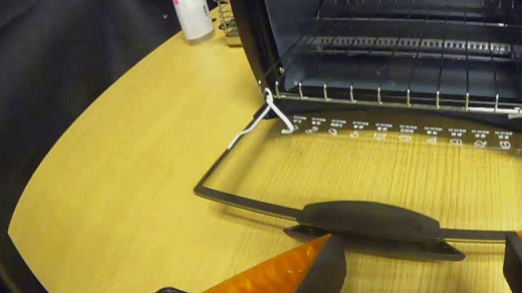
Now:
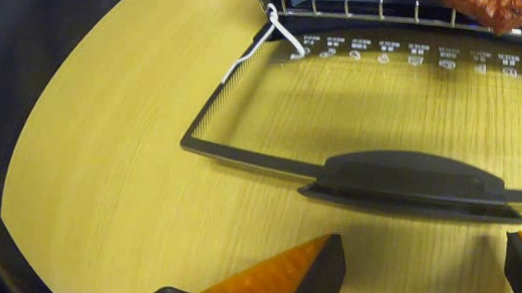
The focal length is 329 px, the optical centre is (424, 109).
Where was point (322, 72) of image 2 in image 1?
[310, 146]
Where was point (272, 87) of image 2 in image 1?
[269, 156]
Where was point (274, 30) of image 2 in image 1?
[270, 110]
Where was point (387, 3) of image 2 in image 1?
[357, 89]
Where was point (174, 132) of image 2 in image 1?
[186, 186]
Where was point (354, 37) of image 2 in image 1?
[333, 118]
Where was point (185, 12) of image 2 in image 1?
[194, 85]
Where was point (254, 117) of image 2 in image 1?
[254, 178]
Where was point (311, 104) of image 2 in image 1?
[300, 170]
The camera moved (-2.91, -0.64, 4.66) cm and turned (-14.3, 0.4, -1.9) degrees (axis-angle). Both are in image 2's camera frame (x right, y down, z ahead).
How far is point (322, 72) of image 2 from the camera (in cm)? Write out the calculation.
In image 1: (310, 146)
Lens distortion: too large to triangulate
Depth ~ 23.1 cm
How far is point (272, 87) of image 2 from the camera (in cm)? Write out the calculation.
In image 1: (269, 156)
Lens distortion: too large to triangulate
Depth ~ 22.3 cm
